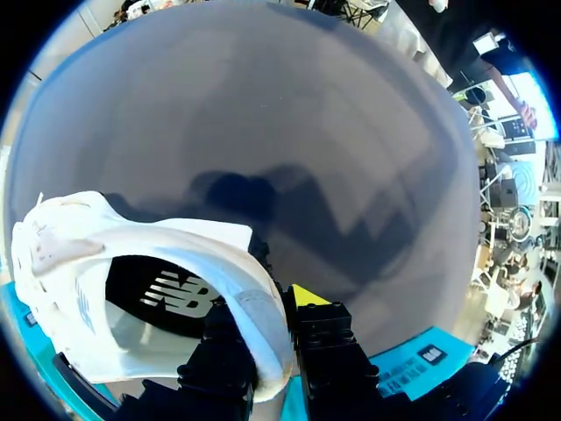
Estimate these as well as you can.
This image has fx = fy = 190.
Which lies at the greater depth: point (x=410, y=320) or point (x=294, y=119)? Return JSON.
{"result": "point (x=410, y=320)"}

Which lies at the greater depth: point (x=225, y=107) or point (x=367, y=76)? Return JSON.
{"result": "point (x=367, y=76)"}

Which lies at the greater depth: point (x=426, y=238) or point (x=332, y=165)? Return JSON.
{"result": "point (x=426, y=238)"}

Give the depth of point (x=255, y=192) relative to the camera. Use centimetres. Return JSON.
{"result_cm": 18}

